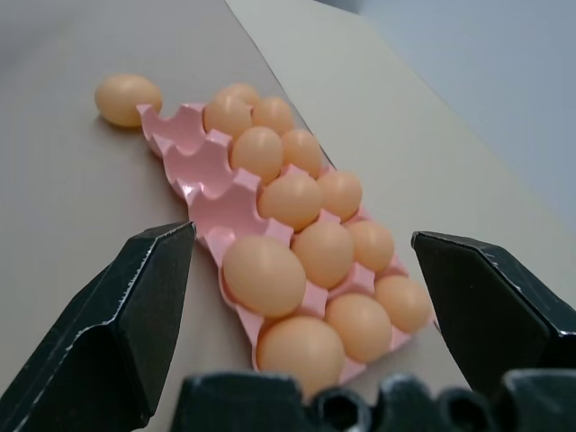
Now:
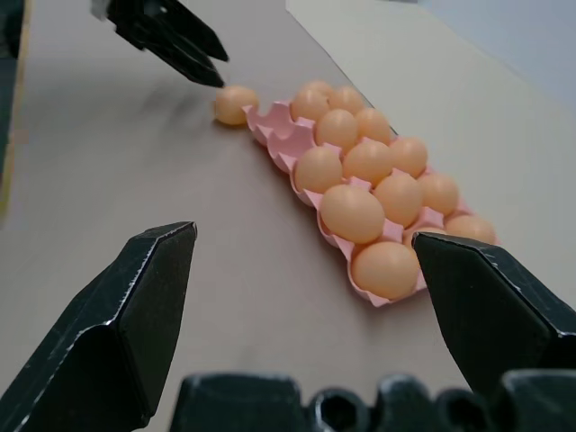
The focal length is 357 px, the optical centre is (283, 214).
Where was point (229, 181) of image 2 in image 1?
[105, 207]
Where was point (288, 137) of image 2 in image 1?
[195, 153]
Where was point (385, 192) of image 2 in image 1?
[310, 243]
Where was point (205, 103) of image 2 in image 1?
[91, 93]
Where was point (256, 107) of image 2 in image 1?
[156, 107]
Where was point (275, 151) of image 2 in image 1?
[173, 175]
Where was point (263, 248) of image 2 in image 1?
hidden
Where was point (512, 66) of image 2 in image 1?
[441, 99]
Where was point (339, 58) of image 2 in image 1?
[272, 61]
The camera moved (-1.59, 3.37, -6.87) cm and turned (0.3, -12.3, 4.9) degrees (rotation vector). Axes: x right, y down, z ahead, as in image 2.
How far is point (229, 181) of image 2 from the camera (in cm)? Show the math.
Match in image 1: (105, 207)
Lens distortion: small
With the camera's turn undone = (105, 207) rotated by (-0.3, 12.3, -4.9) degrees = (193, 220)
Disparity in y = 220 - 181 = 39 px
Pixels from centre = 220 - 214 = 6 px
Depth = (focal length · move down - pixels from centre · move ahead) / disparity = (357 · 3.37 - 6 · (-6.87)) / 39 = (1203.09 - (-41.22)) / 39 = 1244.31 / 39 = 31.9 cm
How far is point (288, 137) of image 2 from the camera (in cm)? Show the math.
Match in image 1: (195, 153)
Lens distortion: small
With the camera's turn undone = (195, 153) rotated by (-0.3, 12.3, -4.9) degrees = (269, 161)
Disparity in y = 161 - 137 = 24 px
Pixels from centre = 161 - 214 = -53 px
Depth = (focal length · move down - pixels from centre · move ahead) / disparity = (357 · 3.37 - (-53) · (-6.87)) / 24 = (1203.09 - 364.11) / 24 = 838.98 / 24 = 35.0 cm
